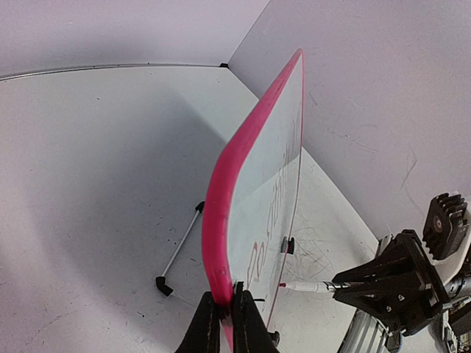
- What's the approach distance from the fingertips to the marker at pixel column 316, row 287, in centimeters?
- 7 centimeters.
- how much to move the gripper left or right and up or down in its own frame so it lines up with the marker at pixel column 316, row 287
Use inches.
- You'd move 3 inches right and 3 inches down.
